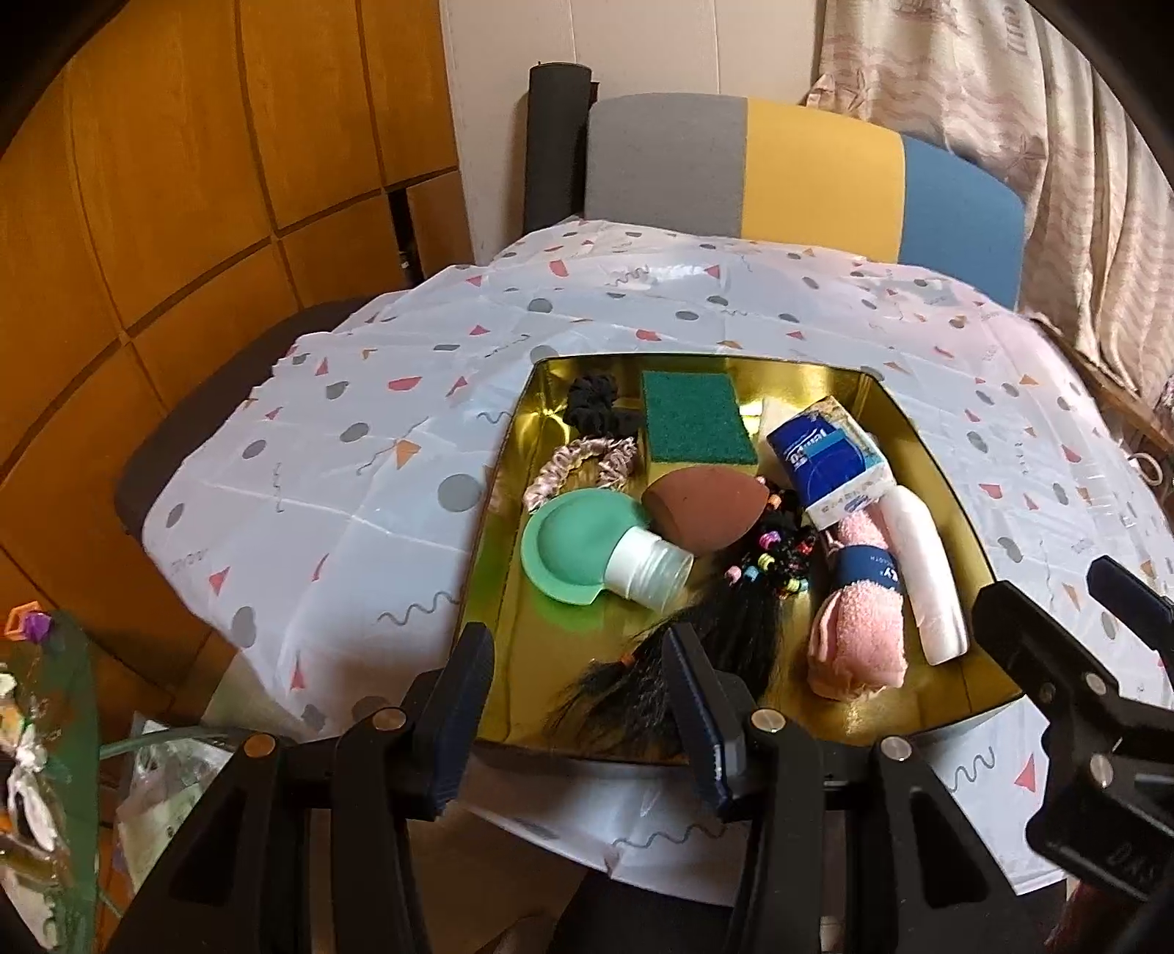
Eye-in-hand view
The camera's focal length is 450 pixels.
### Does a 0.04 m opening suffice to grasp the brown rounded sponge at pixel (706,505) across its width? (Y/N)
N

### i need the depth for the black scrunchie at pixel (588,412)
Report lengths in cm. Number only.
29.6

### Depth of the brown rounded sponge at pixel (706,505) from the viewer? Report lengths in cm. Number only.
21.9

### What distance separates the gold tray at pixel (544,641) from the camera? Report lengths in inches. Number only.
8.7

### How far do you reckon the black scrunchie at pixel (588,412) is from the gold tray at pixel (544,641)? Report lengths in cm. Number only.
15.4

